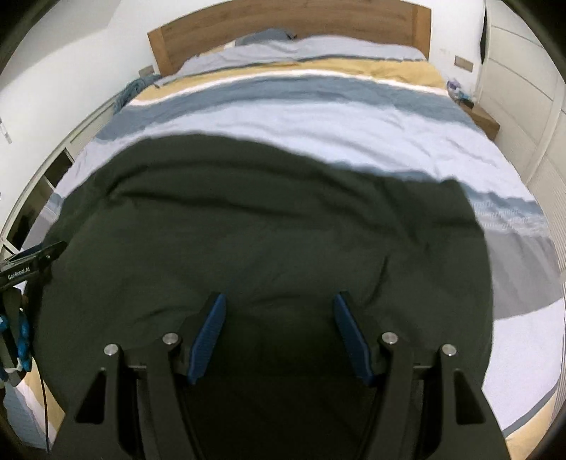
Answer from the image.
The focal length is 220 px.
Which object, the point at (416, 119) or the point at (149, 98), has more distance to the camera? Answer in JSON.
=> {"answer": "point at (149, 98)"}
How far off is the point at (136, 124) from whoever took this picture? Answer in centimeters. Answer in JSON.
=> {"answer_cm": 65.6}
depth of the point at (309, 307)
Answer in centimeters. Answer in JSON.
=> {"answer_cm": 11.4}
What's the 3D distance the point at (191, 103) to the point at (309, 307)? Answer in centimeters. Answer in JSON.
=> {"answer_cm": 82.4}
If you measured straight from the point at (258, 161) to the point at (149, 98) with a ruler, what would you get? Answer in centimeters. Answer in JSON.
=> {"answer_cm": 119.7}
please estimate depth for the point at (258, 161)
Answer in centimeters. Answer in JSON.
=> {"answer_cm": 15.3}
